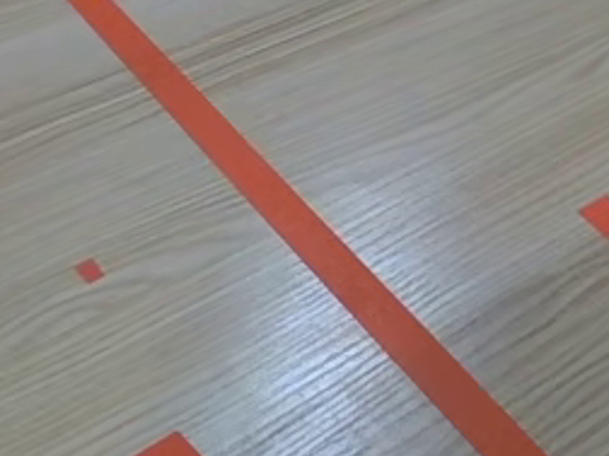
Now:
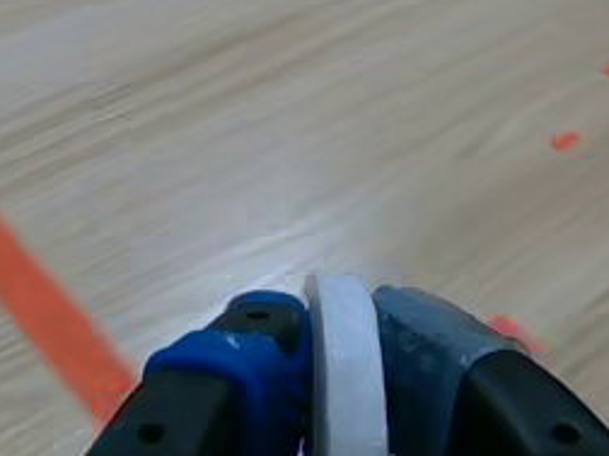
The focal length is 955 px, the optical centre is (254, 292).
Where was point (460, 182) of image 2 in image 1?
[579, 93]
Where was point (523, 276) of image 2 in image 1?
out of view
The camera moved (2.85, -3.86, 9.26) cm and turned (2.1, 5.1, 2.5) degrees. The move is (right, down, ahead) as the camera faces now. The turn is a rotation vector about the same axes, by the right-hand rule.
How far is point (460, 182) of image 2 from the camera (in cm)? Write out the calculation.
In image 1: (579, 93)
Lens distortion: small
With the camera's turn undone = (579, 93) rotated by (-2.1, -5.1, -2.5) degrees = (477, 122)
Parallax in y = 122 - 182 = -60 px
Pixels from centre = 122 - 292 = -170 px
Depth = (focal length · move down - pixels from centre · move ahead) / parallax = (955 · (-3.86) - (-170) · 9.26) / (-60) = (-3686.3 - (-1574.2)) / (-60) = -2112.1 / (-60) = 35.2 cm
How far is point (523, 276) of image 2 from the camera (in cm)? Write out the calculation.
In image 1: out of view, so can't triangulate
Estimated depth ≈ 32.3 cm
